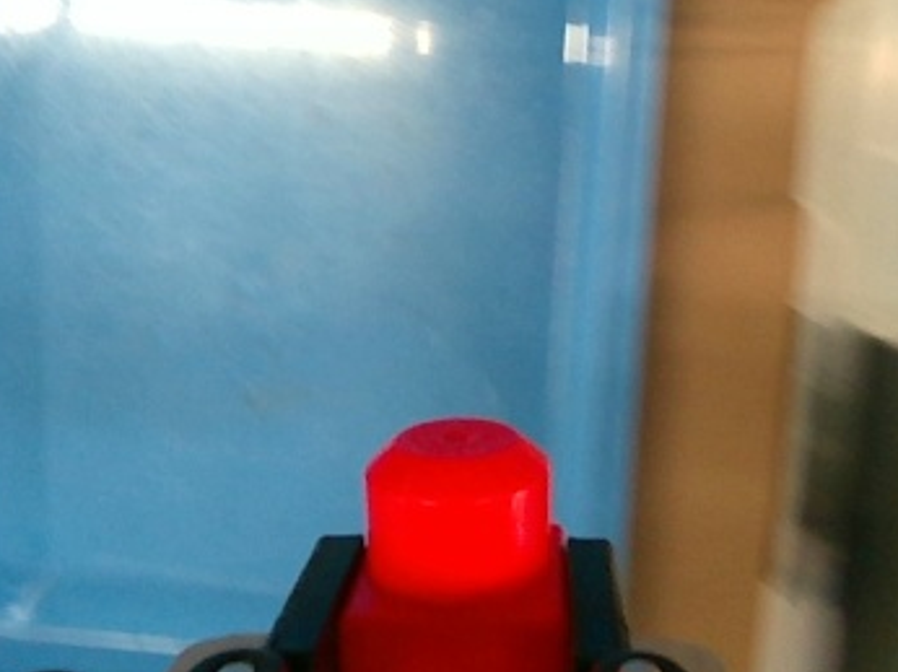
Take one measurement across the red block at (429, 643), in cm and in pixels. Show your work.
Physical size ≈ 3.1 cm
Endpoints: (341, 643), (572, 643)
Size in the image = 572 − 341 = 231 px
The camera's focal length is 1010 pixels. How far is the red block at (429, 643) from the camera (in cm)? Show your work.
Distance = focal length × physical size / size in the image = 1010 × 3.1 / 231 = 13.6 cm
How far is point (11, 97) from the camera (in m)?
0.343
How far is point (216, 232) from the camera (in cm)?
34.7
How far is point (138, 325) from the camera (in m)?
0.355
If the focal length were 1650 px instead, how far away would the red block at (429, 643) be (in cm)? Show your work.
Distance = focal length × physical size / size in the image = 1650 × 3.1 / 231 = 22.1 cm
